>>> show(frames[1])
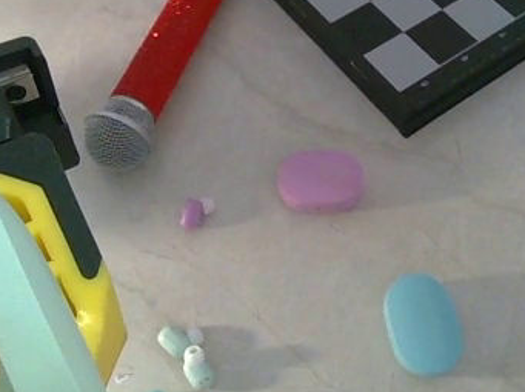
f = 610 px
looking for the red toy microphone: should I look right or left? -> left
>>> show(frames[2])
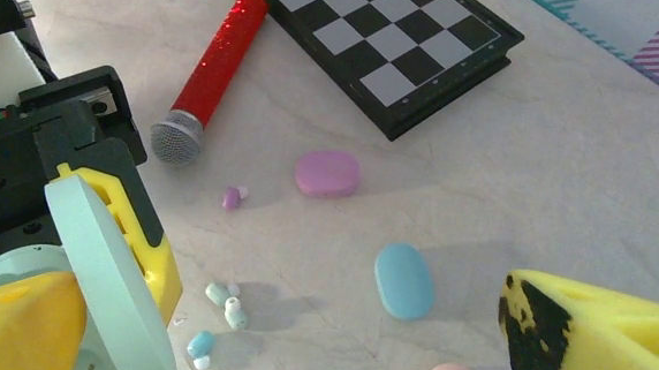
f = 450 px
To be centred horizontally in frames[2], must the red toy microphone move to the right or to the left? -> right
